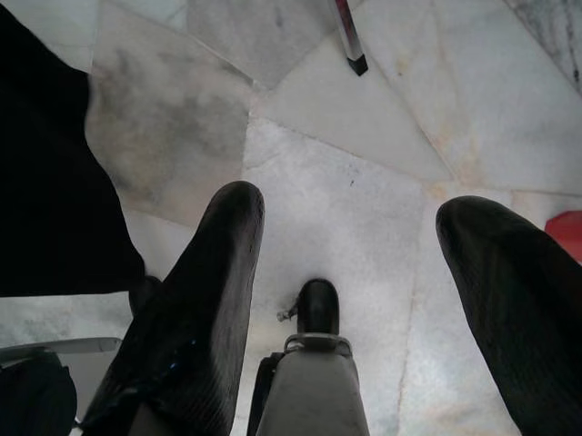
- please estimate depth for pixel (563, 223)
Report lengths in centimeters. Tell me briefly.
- From the viewpoint of this photo, pixel (563, 223) is 55.5 cm away.
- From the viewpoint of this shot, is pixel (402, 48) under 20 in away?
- no
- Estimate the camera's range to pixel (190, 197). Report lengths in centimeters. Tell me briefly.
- From where the picture was taken, pixel (190, 197) is about 61.6 cm away.
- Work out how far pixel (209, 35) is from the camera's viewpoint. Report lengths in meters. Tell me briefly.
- Along the camera's viewing axis, pixel (209, 35) is 0.614 m out.
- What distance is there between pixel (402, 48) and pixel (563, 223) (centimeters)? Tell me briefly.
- Pixel (402, 48) and pixel (563, 223) sit about 37.6 cm from each other.
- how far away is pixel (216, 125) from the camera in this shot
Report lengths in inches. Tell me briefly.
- Pixel (216, 125) lies at roughly 24.2 in from the camera.
